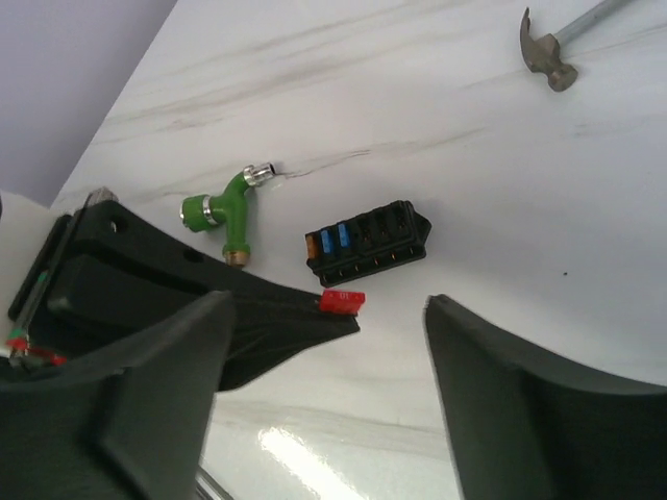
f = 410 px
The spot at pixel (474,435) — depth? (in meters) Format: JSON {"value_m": 0.101}
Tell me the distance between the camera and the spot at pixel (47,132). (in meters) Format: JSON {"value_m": 0.629}
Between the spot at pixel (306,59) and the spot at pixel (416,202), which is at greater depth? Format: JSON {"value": "spot at pixel (306,59)"}
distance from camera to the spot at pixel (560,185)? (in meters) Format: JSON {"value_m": 0.305}
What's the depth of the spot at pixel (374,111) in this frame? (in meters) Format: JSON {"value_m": 0.400}
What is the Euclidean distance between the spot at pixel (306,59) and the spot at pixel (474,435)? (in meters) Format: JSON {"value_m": 0.454}
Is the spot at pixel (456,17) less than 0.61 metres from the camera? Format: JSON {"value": true}
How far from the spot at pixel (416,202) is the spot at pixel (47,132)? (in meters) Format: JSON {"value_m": 0.605}
